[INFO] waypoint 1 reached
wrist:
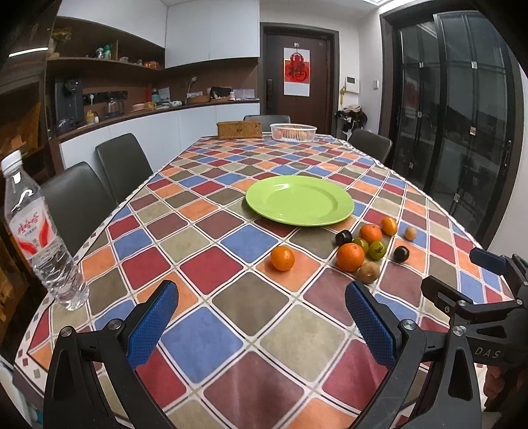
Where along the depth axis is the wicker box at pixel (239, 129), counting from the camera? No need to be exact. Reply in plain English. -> Roughly 1056 millimetres from the viewpoint.
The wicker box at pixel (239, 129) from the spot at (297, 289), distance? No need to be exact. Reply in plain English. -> Estimated: 1038 millimetres.
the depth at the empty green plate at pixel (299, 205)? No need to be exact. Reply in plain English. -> Looks like 404 millimetres.
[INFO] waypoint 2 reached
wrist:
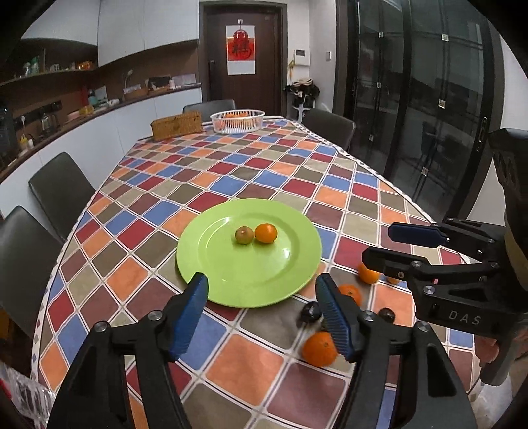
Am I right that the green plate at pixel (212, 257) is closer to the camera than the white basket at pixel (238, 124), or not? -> yes
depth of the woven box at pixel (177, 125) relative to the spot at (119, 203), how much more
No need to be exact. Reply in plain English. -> 407 millimetres more distance.
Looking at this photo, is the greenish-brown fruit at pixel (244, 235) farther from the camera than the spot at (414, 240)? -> yes
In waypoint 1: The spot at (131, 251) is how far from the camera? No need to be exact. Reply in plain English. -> The spot at (131, 251) sits about 289 millimetres away.
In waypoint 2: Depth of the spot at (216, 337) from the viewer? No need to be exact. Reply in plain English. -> I'd estimate 211 millimetres.
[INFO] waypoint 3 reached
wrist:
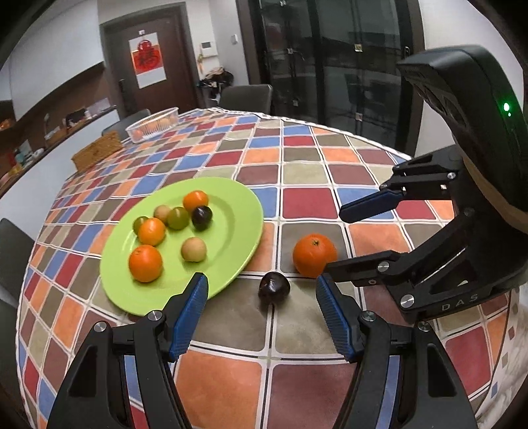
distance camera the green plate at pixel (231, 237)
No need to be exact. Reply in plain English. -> Around 216 millimetres.
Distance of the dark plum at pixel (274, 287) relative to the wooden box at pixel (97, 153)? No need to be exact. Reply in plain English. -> About 969 millimetres apart.
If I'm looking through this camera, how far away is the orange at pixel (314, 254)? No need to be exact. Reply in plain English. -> Estimated at 164 millimetres.
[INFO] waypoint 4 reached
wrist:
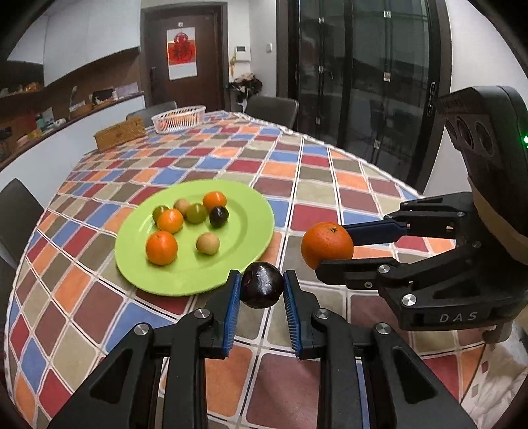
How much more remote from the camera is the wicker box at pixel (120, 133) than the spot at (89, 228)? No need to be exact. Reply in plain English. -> That's about 429 millimetres.
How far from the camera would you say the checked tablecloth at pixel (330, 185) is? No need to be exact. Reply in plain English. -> 367 millimetres or so.
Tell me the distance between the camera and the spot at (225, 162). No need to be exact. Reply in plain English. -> Roughly 448 millimetres from the viewpoint.
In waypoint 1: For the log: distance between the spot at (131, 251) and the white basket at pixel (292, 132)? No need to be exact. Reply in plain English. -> Approximately 947 millimetres.
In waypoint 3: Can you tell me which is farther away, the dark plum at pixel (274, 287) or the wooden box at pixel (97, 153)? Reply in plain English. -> Looks like the wooden box.
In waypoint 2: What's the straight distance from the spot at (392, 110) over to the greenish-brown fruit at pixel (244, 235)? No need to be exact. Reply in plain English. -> Roughly 1648 millimetres.
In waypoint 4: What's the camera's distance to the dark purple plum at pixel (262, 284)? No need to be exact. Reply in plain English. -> It's about 112 millimetres away.
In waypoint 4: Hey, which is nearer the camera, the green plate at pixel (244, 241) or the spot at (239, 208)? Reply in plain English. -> The closer one is the green plate at pixel (244, 241).
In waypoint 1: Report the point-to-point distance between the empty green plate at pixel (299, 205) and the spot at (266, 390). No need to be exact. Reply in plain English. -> Somewhere around 334 millimetres.
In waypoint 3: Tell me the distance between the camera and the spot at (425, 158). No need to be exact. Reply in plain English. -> The camera is 122 millimetres from the spot at (425, 158).
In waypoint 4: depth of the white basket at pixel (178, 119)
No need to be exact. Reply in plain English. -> Estimated at 760 millimetres.
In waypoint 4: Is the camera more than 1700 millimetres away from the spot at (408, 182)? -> no
